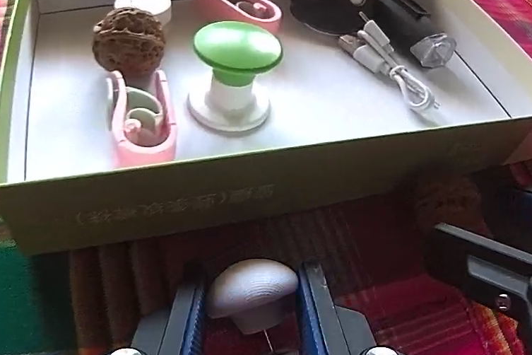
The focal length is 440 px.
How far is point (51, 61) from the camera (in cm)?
17.9
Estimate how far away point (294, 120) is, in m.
0.178
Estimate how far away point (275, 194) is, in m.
0.131
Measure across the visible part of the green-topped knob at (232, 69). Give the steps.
Real size: about 4.2 cm
Endpoints: (220, 130), (243, 22)
Size in pixels = sqrt((243 - 220)^2 + (130 - 22)^2) = 110 px
